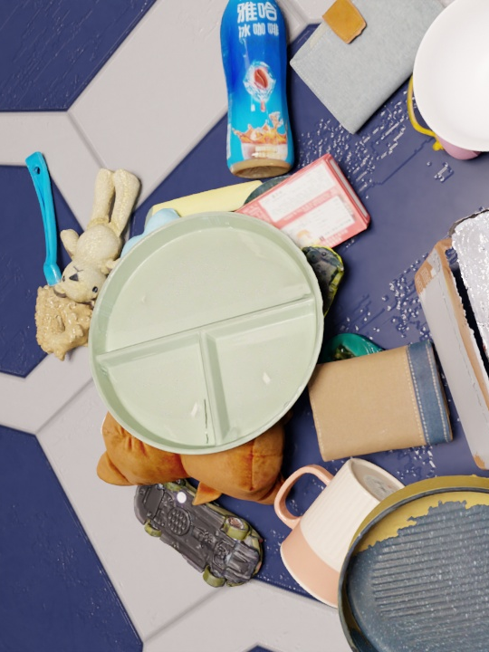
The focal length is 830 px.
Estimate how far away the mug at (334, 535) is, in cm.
74.4
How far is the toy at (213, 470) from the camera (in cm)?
81.7
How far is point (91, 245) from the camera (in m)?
0.88
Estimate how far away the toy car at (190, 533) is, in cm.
85.5
